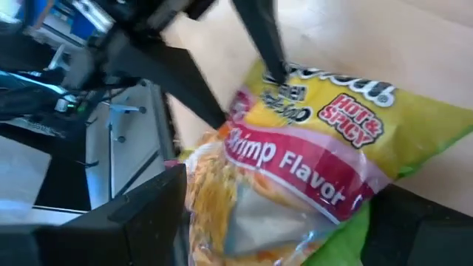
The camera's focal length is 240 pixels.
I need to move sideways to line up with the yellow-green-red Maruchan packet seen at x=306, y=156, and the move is 0.017 metres to the right.
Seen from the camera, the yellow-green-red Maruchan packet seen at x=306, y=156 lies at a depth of 0.092 metres.
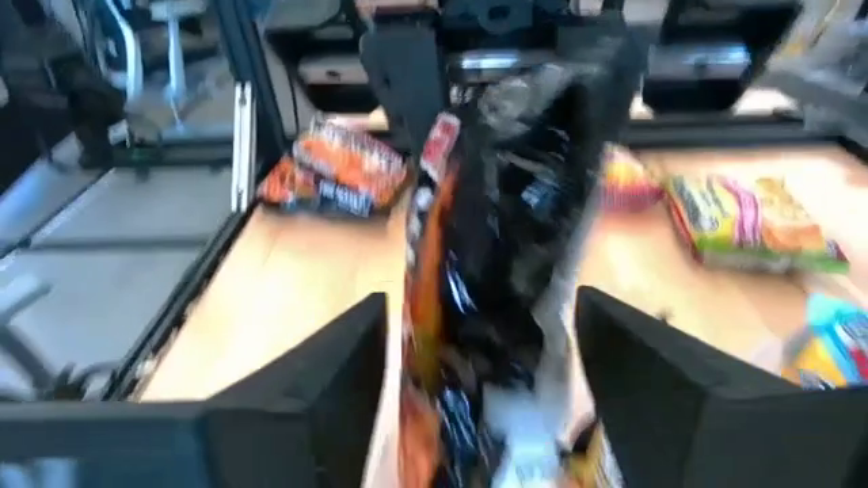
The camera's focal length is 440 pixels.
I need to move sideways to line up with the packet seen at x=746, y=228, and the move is 0.259 metres to the right.
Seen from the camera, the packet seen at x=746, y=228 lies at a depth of 0.375 metres.
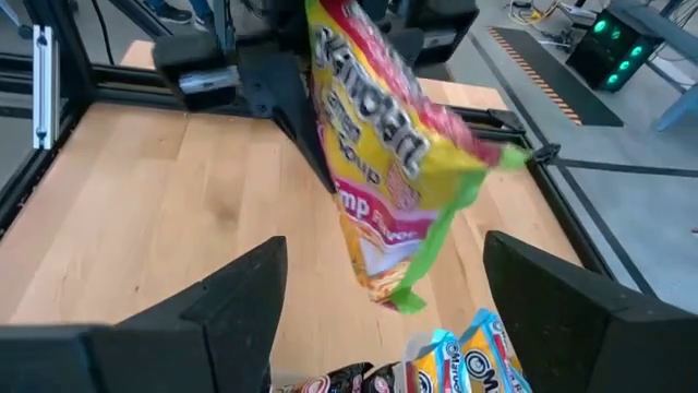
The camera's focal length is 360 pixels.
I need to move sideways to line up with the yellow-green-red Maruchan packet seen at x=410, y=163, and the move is 0.012 metres to the right.
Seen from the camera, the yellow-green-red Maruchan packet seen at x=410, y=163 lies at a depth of 0.126 metres.
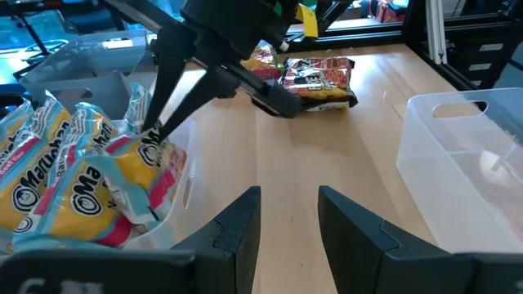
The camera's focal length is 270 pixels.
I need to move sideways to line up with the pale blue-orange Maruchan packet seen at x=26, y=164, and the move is 0.188 metres to the left.
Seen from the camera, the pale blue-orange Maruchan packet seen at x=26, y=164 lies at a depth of 0.196 metres.
